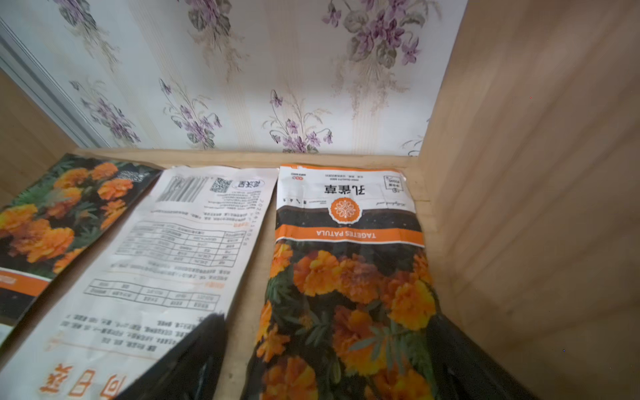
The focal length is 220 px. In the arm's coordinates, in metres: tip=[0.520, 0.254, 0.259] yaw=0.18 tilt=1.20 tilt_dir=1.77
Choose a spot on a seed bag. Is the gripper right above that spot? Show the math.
Seed bag: at (349, 277)
Where the gripper would land: (326, 343)
Gap right in the picture ≈ 0.015 m
Gap up in the picture ≈ 0.033 m
Picture right, in the arm's axes = (cos(yaw), sin(yaw)) = (cos(0.18), sin(0.18)) = (0.984, 0.179)
Picture up, in the arm's axes = (-sin(yaw), cos(yaw)) = (-0.179, 0.984)
Move = gap right · picture right + gap up · picture up = 0.015 · (0.984, 0.179) + 0.033 · (-0.179, 0.984) = (0.009, 0.035) m
Goal = tip + move = (0.520, 0.254) + (0.009, 0.035) = (0.529, 0.289) m
Distance to move = √(0.009² + 0.035²) = 0.036 m
Lined up (within 0.02 m)? 0.036 ≥ 0.02, so no
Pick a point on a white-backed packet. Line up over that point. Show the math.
White-backed packet: at (174, 259)
Where the gripper would land: (326, 343)
Gap right in the picture ≈ -0.104 m
Gap up in the picture ≈ 0.047 m
Picture right, in the arm's axes = (cos(yaw), sin(yaw)) = (cos(0.18), sin(0.18)) = (0.984, 0.179)
Picture up, in the arm's axes = (-sin(yaw), cos(yaw)) = (-0.179, 0.984)
Move = gap right · picture right + gap up · picture up = -0.104 · (0.984, 0.179) + 0.047 · (-0.179, 0.984) = (-0.111, 0.028) m
Goal = tip + move = (0.520, 0.254) + (-0.111, 0.028) = (0.409, 0.282) m
Distance to move = √((-0.111)² + 0.028²) = 0.114 m
Lined up before moving (within 0.02 m)? 0.114 ≥ 0.02, so no
